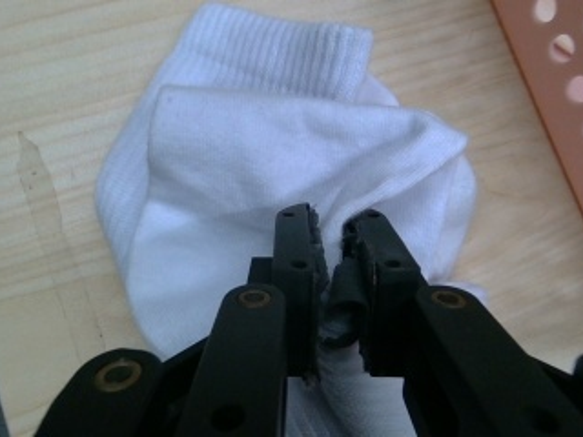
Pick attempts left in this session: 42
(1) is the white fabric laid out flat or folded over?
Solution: It's folded over on itself.
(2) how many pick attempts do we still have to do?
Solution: There are 42 pick attempts left.
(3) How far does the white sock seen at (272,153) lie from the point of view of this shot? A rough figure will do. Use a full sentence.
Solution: The white sock seen at (272,153) appears at a camera distance of 4 inches.
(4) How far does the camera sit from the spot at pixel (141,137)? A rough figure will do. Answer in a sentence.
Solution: The camera's distance to the spot at pixel (141,137) comes out to 5 inches.
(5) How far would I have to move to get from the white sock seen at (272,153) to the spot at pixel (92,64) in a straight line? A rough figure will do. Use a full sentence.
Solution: Between the white sock seen at (272,153) and the spot at pixel (92,64), the distance is 3 inches.
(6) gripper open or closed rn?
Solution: mostly closed
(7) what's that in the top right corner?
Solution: orange plastic piece with round holes
